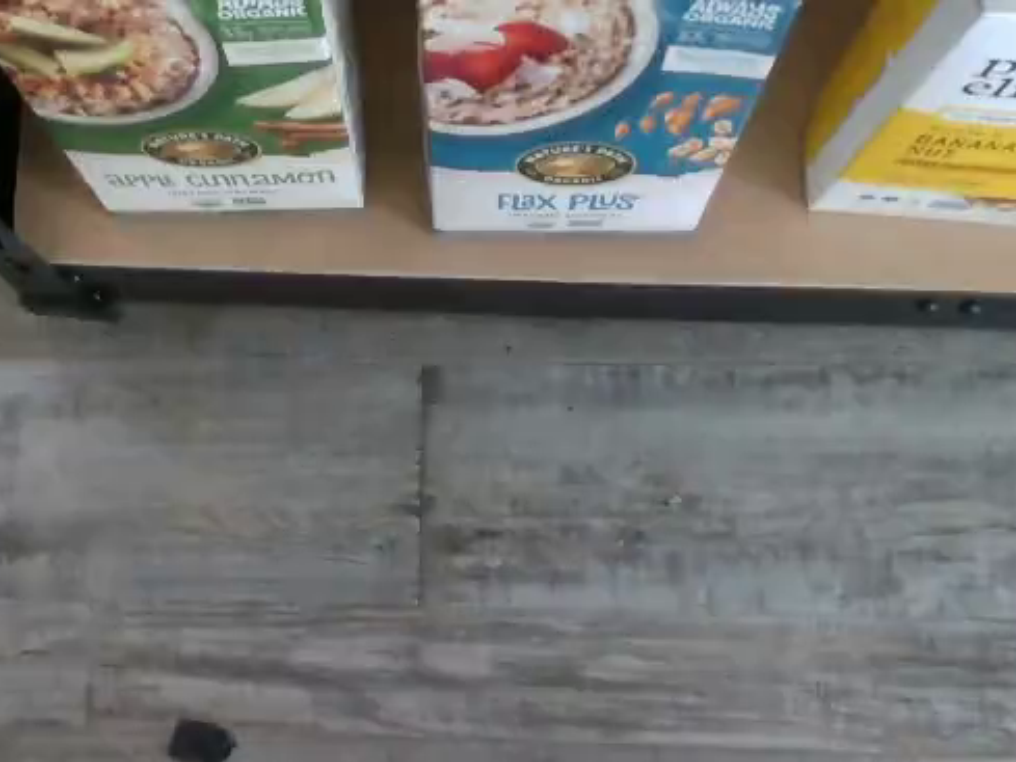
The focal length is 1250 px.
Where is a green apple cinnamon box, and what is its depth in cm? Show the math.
Location: (183, 104)
Edges: (30, 105), (356, 105)
Span in the image = 356 - 30 = 326 px
Real span: about 12.8 cm
Distance = focal length * real span / span in the image = 1250 * 12.8 / 326 = 49.1 cm
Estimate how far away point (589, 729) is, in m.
0.662
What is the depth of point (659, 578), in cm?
66.7
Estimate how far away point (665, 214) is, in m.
0.574
